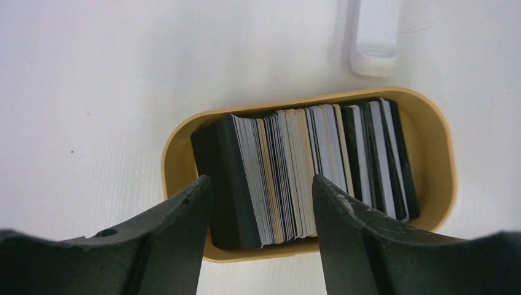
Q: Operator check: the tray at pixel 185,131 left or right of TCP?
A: Left, judging by the image.
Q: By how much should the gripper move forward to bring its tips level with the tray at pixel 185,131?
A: Approx. 46 millimetres.
